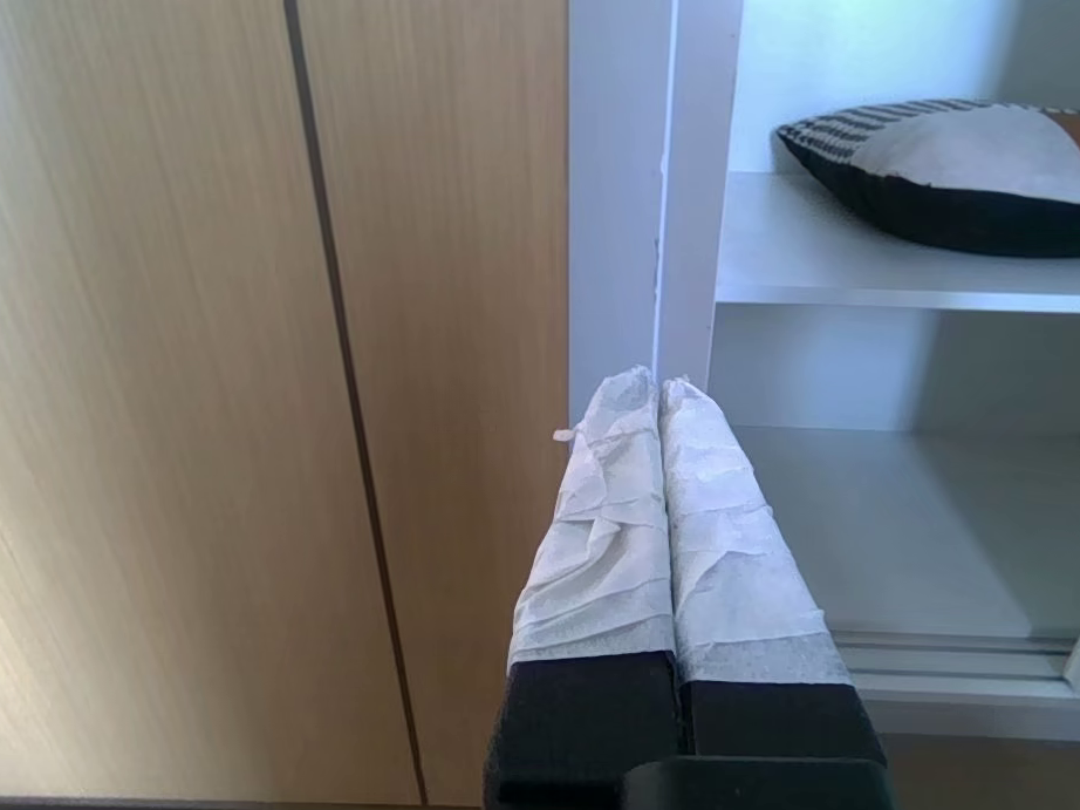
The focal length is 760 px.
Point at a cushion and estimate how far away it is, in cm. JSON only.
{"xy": [978, 177], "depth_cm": 74.5}
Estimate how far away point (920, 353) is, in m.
1.240
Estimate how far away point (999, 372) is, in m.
1.248
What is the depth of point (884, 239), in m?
0.874
